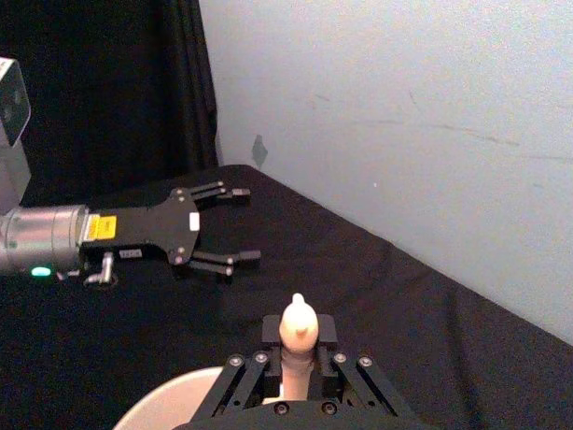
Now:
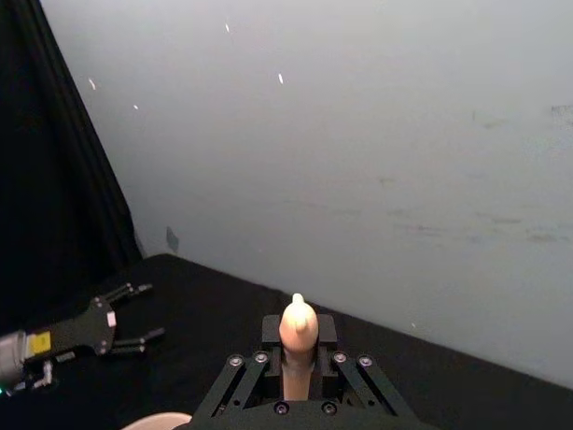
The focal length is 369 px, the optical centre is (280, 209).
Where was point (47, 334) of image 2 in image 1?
[113, 218]
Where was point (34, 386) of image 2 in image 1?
[89, 280]
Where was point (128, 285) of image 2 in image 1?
[219, 184]
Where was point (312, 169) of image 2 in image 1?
[519, 83]
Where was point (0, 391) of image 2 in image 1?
[49, 272]
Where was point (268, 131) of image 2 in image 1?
[461, 13]
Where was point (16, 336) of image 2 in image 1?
[76, 210]
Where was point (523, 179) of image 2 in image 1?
out of view
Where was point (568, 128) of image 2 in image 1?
out of view
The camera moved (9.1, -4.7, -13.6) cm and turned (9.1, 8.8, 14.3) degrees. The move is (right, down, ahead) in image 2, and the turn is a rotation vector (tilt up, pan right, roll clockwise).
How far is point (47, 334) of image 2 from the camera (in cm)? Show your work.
In image 1: (113, 218)
Lens distortion: small
Without the rotation = (113, 218) rotated by (-9.1, -8.8, -14.3) degrees = (50, 334)
Shift in x = 50 - 47 = 3 px, too small to triangulate
Depth by eye ~ 42.1 cm
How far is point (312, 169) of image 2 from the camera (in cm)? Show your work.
In image 1: (519, 83)
Lens distortion: small
Without the rotation = (519, 83) rotated by (-9.1, -8.8, -14.3) degrees = (411, 110)
Shift in x = 411 - 312 = 99 px
Pixels from centre = 411 - 280 = 131 px
Depth = (focal length * move right - pixels from centre * move ahead) / shift = (369 * 9.1 - 131 * (-13.6)) / 99 = (3357.9 - (-1781.6)) / 99 = 5139.5 / 99 = 51.9 cm
